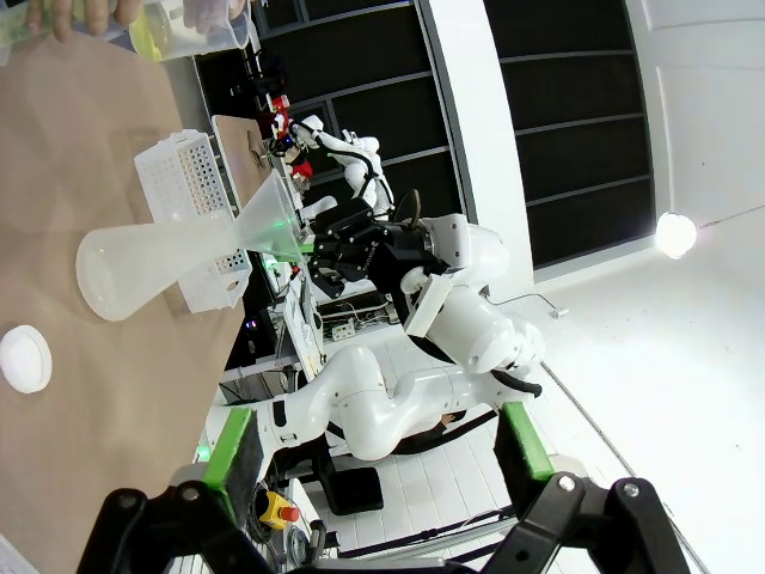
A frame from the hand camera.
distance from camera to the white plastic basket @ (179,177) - 22.7 inches
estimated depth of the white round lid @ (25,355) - 10.3 inches
